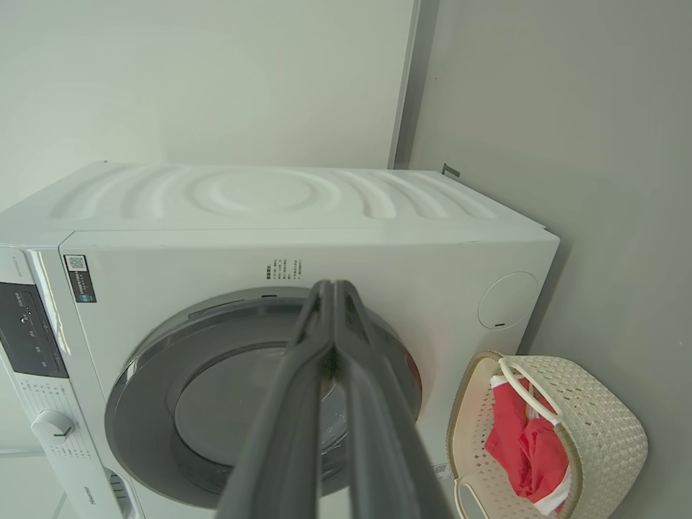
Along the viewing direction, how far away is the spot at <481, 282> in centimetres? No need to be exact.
51 cm.
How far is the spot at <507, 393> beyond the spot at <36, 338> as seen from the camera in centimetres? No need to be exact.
13 cm.
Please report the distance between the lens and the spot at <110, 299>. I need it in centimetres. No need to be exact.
41 cm.
